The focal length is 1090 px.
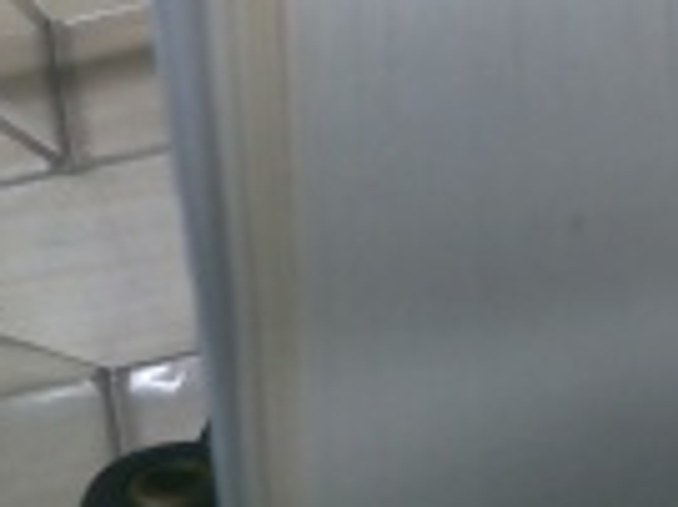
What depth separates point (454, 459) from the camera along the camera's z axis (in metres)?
0.059

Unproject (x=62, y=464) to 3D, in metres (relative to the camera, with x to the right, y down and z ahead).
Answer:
(-0.068, 0.053, 0.286)

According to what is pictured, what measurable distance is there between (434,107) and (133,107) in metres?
0.252

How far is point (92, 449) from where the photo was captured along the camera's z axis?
0.286m

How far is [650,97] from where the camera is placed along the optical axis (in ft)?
0.193

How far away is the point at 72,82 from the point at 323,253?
0.259m

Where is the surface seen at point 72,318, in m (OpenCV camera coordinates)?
(-0.068, 0.017, 0.294)

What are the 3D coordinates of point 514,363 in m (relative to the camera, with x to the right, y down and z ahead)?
(0.010, 0.006, 0.059)

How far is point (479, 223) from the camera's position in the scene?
0.060 meters

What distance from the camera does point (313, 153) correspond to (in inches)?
2.39

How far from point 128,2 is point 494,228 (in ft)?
0.875

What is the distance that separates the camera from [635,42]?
0.059 m

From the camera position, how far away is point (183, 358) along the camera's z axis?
0.949 ft

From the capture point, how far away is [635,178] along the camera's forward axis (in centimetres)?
5.9

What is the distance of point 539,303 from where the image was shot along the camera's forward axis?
5.9 cm
